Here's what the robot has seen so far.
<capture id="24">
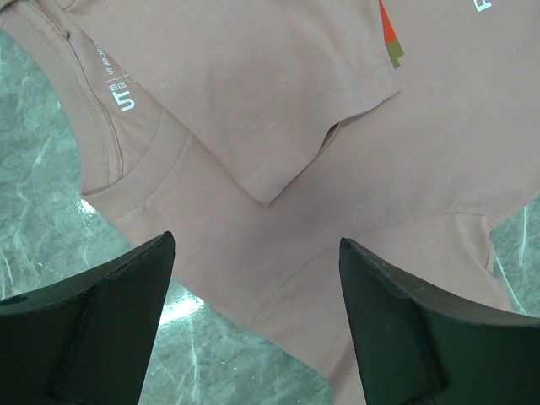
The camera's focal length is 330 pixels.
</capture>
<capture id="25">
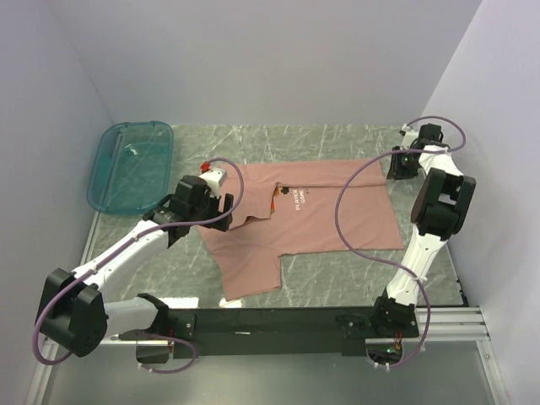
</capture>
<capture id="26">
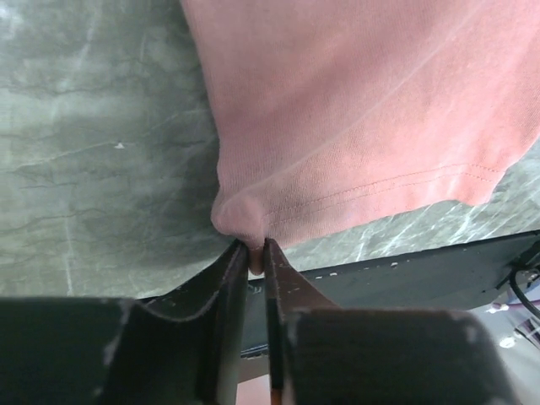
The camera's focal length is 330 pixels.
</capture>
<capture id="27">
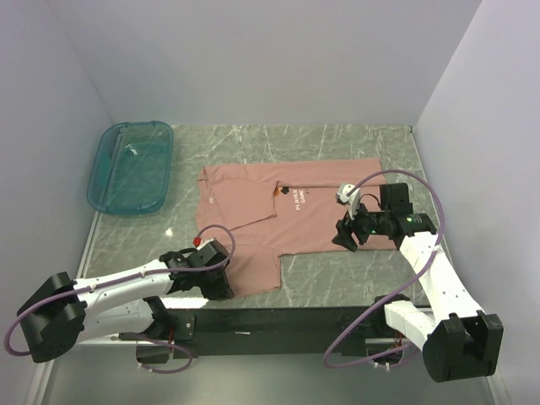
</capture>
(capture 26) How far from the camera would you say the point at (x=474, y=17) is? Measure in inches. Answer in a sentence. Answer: Relative to the camera, the point at (x=474, y=17) sits at a depth of 4.5 inches.
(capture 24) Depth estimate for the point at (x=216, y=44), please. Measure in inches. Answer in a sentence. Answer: Looking through the camera, the point at (x=216, y=44) is about 9.3 inches away.
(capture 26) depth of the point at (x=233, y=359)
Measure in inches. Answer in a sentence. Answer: The point at (x=233, y=359) appears at a camera distance of 4.5 inches.
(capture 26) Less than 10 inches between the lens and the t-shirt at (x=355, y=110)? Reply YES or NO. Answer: YES
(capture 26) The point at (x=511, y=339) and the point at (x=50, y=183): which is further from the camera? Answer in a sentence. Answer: Comparing the point at (x=50, y=183) and the point at (x=511, y=339), the more distant object is the point at (x=511, y=339).
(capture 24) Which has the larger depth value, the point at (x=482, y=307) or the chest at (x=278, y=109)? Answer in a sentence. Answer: Between the point at (x=482, y=307) and the chest at (x=278, y=109), the greater distance from the camera belongs to the chest at (x=278, y=109).
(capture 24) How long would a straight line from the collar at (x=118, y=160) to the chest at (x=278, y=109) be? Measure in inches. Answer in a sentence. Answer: Taking depth into account, the collar at (x=118, y=160) and the chest at (x=278, y=109) are 4.8 inches apart.
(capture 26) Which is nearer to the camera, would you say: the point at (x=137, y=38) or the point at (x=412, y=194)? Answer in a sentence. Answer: Of the point at (x=137, y=38) and the point at (x=412, y=194), nearest the camera position is the point at (x=137, y=38).
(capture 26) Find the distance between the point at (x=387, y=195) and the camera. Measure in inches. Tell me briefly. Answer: The point at (x=387, y=195) is at a depth of 6.6 inches.
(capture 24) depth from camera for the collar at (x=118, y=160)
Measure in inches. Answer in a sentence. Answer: Relative to the camera, the collar at (x=118, y=160) sits at a depth of 9.4 inches.
